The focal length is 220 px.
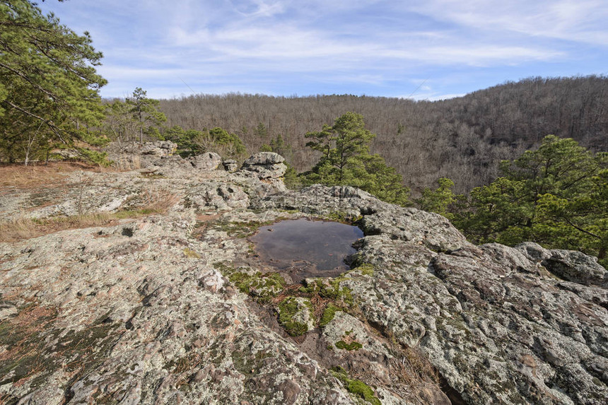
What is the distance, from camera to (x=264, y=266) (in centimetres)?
540

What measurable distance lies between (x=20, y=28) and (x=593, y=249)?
23303 mm

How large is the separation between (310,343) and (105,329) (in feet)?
9.49

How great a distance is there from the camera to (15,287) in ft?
12.4

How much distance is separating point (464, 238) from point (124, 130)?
29.2m

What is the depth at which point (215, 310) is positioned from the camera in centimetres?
341

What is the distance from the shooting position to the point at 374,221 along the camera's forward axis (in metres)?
7.73

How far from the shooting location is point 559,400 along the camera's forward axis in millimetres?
2555

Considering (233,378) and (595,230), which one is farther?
(595,230)

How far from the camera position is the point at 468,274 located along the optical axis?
4.48 metres

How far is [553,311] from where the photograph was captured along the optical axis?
139 inches

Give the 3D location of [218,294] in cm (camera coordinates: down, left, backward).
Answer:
(166, 155, -395)

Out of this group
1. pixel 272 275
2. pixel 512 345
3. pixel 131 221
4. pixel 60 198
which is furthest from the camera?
pixel 60 198

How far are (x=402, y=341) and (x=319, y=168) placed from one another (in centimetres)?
1642

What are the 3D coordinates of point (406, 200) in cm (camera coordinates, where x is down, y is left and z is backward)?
(-25, -1219, -2600)

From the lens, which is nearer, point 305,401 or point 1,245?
point 305,401

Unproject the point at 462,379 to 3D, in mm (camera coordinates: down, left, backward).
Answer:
(2313, -2069, -2859)

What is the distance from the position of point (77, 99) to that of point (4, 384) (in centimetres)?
1079

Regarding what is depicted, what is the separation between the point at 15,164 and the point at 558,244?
88.2 feet

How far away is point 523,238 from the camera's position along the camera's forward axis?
12.1 meters

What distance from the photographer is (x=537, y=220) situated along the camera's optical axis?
12070mm

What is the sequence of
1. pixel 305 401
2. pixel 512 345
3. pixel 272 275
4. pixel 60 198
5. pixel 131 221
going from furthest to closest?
pixel 60 198, pixel 131 221, pixel 272 275, pixel 512 345, pixel 305 401

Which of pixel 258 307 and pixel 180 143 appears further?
pixel 180 143
